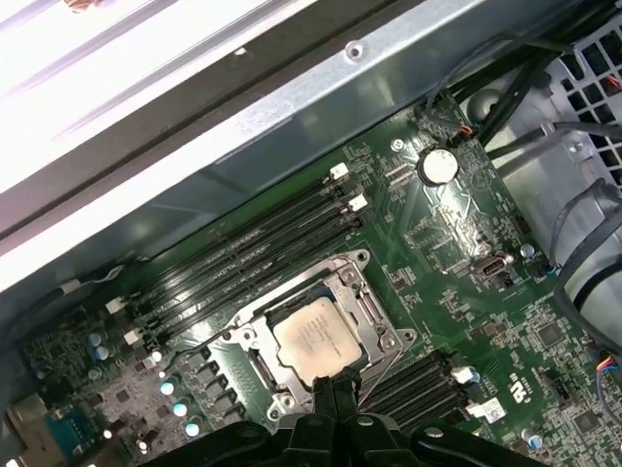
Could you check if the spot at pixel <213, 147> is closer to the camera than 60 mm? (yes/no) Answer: no
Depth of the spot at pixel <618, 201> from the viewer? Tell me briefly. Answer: 248 mm, roughly.
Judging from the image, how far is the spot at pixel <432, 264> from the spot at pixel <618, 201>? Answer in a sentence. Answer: They're about 126 mm apart.
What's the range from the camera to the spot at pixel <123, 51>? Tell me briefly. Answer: Looks like 260 mm.
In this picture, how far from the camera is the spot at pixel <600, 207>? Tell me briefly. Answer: 254 mm, roughly.
